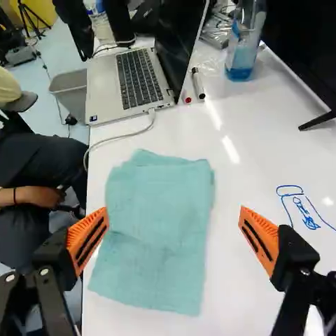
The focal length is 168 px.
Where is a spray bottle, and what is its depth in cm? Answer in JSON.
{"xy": [242, 42], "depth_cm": 37.1}
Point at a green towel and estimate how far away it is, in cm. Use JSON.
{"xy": [154, 234], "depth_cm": 25.1}
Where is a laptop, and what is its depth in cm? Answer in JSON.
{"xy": [134, 79], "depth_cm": 46.6}
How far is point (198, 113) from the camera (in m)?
0.394
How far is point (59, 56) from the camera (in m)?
2.351
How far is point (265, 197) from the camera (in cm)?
28.2
